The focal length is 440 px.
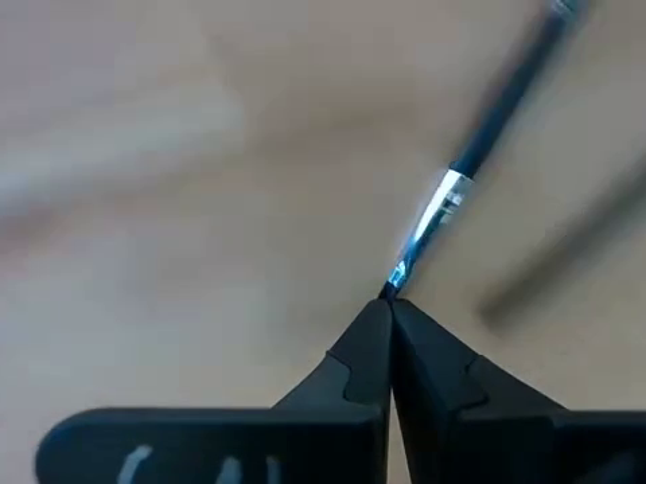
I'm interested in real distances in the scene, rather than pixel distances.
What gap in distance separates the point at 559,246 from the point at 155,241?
0.096m

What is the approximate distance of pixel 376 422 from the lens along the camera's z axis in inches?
1.39

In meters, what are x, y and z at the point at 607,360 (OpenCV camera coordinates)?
(0.074, 0.031, 0.107)

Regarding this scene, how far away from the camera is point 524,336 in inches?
4.20

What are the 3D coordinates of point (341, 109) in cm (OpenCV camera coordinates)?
(0.4, -2.9, 9.6)

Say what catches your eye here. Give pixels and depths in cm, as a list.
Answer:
- brush (399, 274): 10.4 cm

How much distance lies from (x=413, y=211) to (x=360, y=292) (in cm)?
2.3

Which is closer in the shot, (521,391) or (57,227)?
(521,391)

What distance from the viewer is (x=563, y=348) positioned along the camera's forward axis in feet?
0.351

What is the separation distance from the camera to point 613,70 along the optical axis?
0.302ft

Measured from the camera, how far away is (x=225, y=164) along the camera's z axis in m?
0.100

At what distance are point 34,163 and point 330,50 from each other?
70 millimetres

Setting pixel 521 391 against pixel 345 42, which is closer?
pixel 521 391

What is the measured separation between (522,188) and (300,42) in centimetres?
6.0

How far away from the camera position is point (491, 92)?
9.4cm

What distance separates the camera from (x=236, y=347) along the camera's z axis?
11.0 cm

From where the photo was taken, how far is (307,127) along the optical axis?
0.320ft
